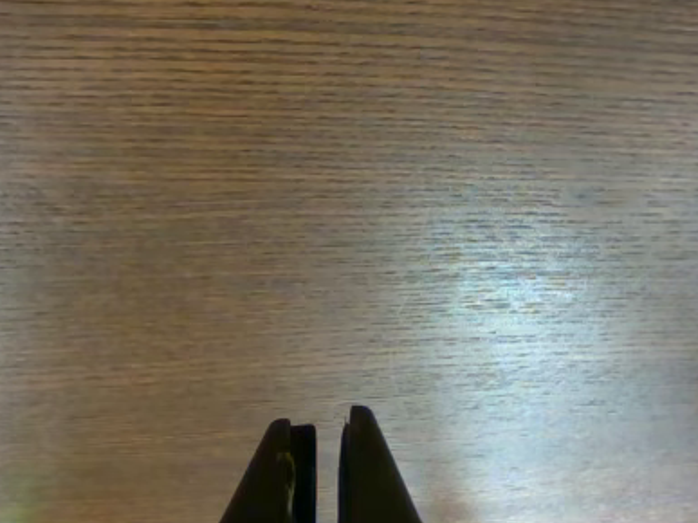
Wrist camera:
1. How far is the spot at (222, 377) from me, looking through this camera (m)?
~0.183 m
2. How far is the spot at (76, 323) located from the spot at (688, 480) (m)?
~0.256 m
3. distance camera the spot at (381, 397)
In m, please.
~0.201 m
4. Estimate how far from the lens the spot at (349, 217) is. In m, please.
~0.160 m
5. Is the spot at (531, 64) more in the foreground than the spot at (688, 480)? True or false?
true
6. Quick one: depth of the spot at (399, 136) (m)?
~0.149 m
7. So how far is the spot at (399, 136) from the spot at (531, 64) (m)?
~0.036 m
8. From this vantage point, how far off is the spot at (76, 323) (m)?
~0.163 m
